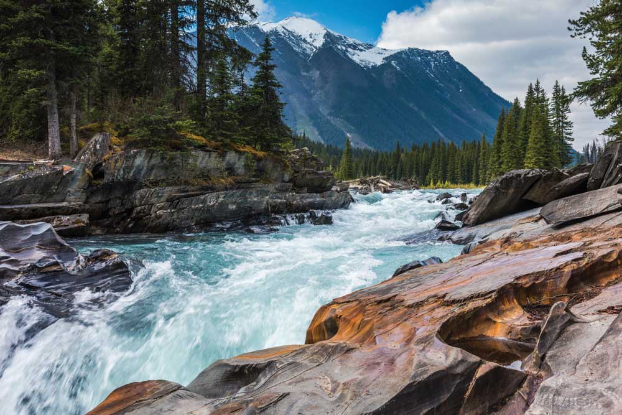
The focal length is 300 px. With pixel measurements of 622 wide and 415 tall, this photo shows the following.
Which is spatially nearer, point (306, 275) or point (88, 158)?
point (306, 275)

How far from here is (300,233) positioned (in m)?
17.7

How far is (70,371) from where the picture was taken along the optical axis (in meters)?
5.50

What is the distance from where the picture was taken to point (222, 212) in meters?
18.2

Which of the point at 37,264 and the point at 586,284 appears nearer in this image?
the point at 586,284

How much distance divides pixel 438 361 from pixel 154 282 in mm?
8835

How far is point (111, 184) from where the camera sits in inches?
590

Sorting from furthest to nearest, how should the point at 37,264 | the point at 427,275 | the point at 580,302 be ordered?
the point at 37,264 > the point at 427,275 > the point at 580,302

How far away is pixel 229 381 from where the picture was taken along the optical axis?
3.98 m

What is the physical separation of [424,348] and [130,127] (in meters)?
18.2

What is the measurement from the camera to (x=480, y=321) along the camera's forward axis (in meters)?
3.81

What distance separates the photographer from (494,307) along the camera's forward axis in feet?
12.9

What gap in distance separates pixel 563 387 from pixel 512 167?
5119 cm

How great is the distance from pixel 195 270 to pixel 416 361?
926 cm

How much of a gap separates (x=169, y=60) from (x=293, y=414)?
69.0 ft

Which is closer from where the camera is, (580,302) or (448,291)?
(580,302)

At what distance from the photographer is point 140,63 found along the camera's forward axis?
62.7 feet

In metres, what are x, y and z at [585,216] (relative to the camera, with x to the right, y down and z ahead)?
(7.44, 0.24, 8.12)

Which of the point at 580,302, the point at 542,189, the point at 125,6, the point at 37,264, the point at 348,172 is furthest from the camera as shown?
the point at 348,172

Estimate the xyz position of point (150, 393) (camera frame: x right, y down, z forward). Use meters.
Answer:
(-2.00, 2.31, 3.72)

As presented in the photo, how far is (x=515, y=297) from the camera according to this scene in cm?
411

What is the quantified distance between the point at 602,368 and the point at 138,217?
17.9 meters

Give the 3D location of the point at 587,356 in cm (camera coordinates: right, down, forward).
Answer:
(231, 125, 250)
